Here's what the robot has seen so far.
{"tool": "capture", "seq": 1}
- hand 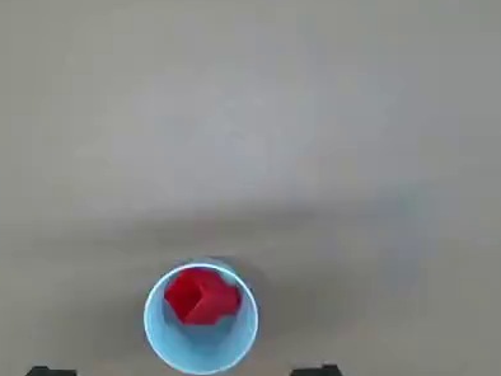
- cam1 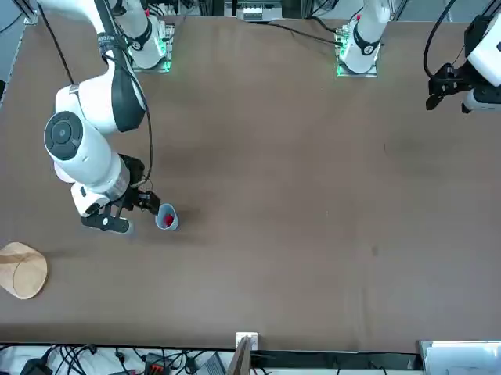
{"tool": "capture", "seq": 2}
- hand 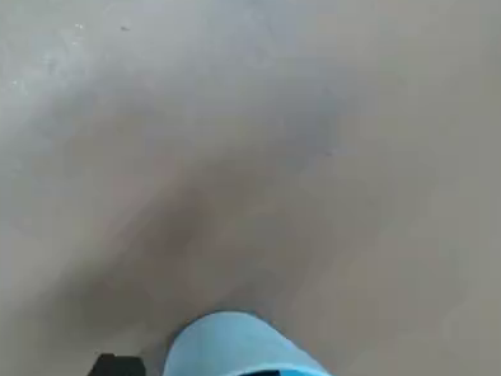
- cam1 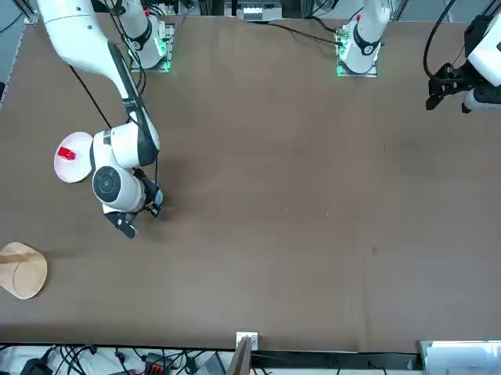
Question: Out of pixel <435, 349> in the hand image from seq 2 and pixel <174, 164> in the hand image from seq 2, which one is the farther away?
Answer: Pixel <435, 349> in the hand image from seq 2

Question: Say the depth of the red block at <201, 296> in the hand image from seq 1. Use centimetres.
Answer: 35.6 centimetres

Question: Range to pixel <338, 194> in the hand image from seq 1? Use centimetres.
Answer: 41.0 centimetres

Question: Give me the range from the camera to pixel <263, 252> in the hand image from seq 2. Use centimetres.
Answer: 22.5 centimetres

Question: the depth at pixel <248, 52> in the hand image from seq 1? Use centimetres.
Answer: 40.2 centimetres

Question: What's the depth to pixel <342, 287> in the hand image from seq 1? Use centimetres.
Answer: 41.2 centimetres

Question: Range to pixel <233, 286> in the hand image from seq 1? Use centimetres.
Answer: 37.2 centimetres

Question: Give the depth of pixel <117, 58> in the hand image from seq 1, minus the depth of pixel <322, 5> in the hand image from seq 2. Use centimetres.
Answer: 18.2 centimetres

